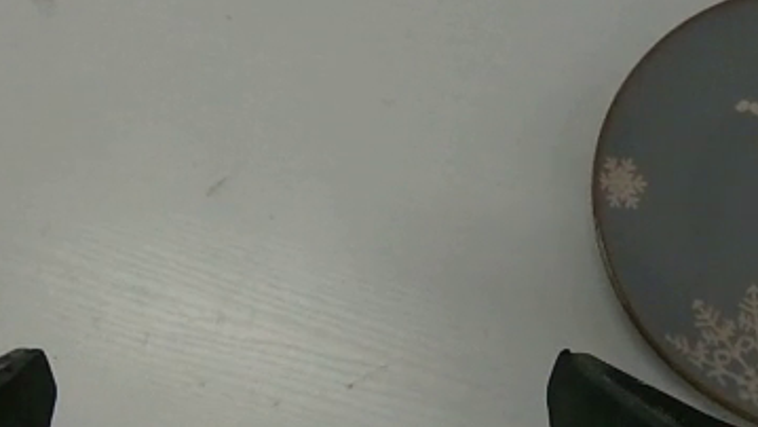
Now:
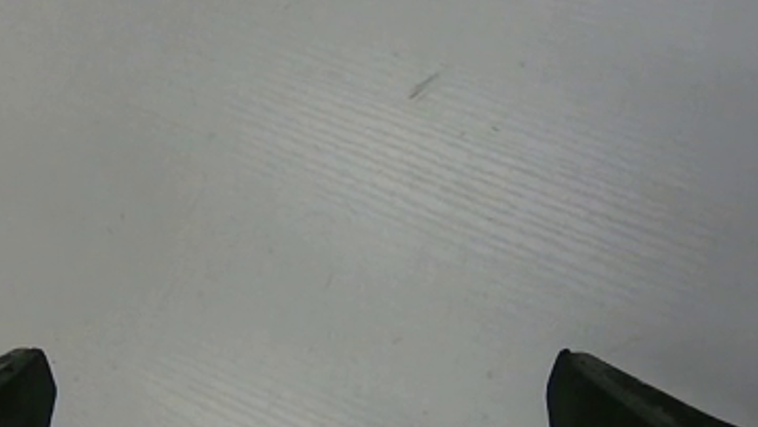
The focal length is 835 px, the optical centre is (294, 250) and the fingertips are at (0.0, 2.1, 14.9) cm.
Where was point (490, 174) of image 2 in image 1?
[270, 251]
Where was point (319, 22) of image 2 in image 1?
[134, 140]
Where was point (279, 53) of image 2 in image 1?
[101, 164]
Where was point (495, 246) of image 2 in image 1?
[279, 307]
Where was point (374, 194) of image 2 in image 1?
[180, 270]
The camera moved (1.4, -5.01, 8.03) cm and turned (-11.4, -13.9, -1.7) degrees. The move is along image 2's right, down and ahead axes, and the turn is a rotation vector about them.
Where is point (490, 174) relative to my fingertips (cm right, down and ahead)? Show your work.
Match in image 1: (270, 251)
Lens distortion: small
Without the rotation = (270, 251) rotated by (11.4, 13.9, 1.7) degrees = (480, 82)
Shift in y = 82 - 174 = -92 px
Pixels from centre = 82 - 250 = -168 px
Depth = (focal length * move down - pixels from centre * move ahead) / shift = (835 * (-5.01) - (-168) * 8.03) / (-92) = (-4183.35 - (-1349.04)) / (-92) = -2834.31 / (-92) = 30.8 cm
Right of the camera = (x - centre x) * depth / focal length = (490 - 294) * 30.8 / 835 = 7.2 cm
Down from the camera = (y - centre y) * depth / focal length = (174 - 250) * 30.8 / 835 = -2.8 cm
From the fingertips = (right, down, depth) - fingertips = (7.2, -2.8, 30.8) - (0.0, 2.1, 14.9) = (7.2, -4.9, 15.9) cm
Between the fingers? no
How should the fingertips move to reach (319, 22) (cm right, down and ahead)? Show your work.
Match in image 1: (134, 140)
Lens distortion: small
Without the rotation = (134, 140) rotated by (11.4, 13.9, 1.7) degrees = (342, -35)
Shift in y = -35 - 22 = -57 px
Pixels from centre = -35 - 250 = -285 px
Depth = (focal length * move down - pixels from centre * move ahead) / shift = (835 * (-5.01) - (-285) * 8.03) / (-57) = (-4183.35 - (-2288.55)) / (-57) = -1894.8 / (-57) = 33.2 cm
Right of the camera = (x - centre x) * depth / focal length = (319 - 294) * 33.2 / 835 = 1.0 cm
Down from the camera = (y - centre y) * depth / focal length = (22 - 250) * 33.2 / 835 = -9.1 cm
From the fingertips = (right, down, depth) - fingertips = (1.0, -9.1, 33.2) - (0.0, 2.1, 14.9) = (1.0, -11.2, 18.3) cm
Between the fingers? no
